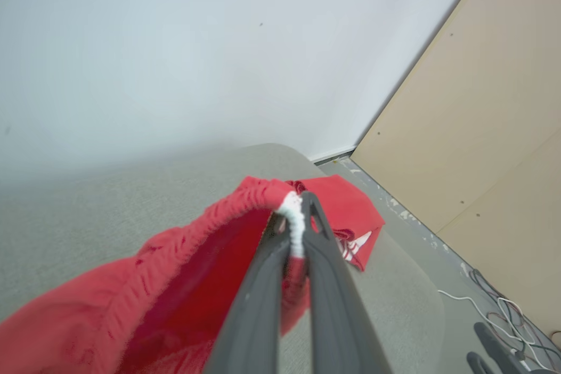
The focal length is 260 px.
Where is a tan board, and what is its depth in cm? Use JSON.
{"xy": [530, 49], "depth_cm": 85.7}
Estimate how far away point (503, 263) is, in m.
1.09
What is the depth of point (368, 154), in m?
1.36
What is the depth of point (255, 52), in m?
0.54
